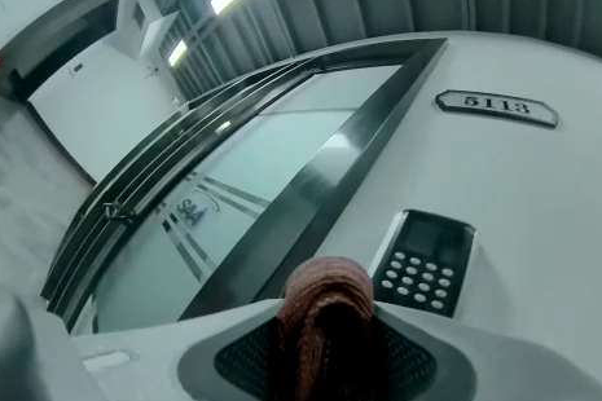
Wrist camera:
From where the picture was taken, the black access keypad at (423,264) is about 148 millimeters away.
